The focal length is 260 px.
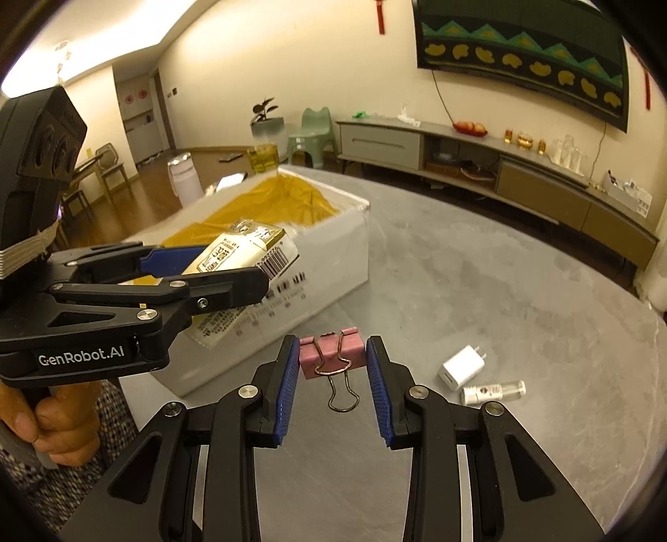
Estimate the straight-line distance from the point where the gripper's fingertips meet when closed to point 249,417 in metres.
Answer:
0.065

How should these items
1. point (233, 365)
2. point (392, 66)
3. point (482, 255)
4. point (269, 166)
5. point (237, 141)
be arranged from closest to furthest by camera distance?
1. point (233, 365)
2. point (482, 255)
3. point (269, 166)
4. point (392, 66)
5. point (237, 141)

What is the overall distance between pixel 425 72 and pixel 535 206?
112.8 cm

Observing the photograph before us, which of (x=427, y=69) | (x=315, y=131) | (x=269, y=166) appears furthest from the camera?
(x=315, y=131)

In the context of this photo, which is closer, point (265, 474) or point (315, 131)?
point (265, 474)

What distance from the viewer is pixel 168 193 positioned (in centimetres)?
230.5

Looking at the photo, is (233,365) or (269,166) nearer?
(233,365)

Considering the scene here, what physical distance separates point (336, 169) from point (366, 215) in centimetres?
190.6

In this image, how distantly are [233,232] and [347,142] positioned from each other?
5.892ft

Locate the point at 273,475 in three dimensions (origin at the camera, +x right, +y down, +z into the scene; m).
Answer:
(-0.054, 0.189, 0.185)

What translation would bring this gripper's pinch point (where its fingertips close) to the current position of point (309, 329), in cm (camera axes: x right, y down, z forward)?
(-2.6, 3.1, 18.5)

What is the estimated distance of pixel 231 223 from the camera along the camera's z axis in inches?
16.62

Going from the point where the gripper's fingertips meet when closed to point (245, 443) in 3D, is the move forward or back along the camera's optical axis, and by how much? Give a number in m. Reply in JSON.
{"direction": "back", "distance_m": 0.071}

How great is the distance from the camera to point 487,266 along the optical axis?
0.369 meters

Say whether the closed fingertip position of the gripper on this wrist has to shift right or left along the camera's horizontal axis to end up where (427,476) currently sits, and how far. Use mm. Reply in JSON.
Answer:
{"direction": "right", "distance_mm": 22}

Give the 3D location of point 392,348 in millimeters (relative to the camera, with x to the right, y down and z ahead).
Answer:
(72, 84, 284)

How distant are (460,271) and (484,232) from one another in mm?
147

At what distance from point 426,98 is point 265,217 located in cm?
165.4

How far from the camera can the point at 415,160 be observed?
1436 millimetres

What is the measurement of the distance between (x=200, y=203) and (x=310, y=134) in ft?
5.974

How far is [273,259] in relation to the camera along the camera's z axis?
0.437 ft

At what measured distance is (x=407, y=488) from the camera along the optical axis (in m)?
0.164

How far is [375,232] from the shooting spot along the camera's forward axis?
0.461 meters

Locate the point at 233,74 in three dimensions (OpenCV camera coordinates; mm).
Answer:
(-1182, -2454, 2253)

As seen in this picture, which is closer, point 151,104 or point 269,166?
point 269,166

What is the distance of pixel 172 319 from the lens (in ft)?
0.252

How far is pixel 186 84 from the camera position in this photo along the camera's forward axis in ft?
9.375
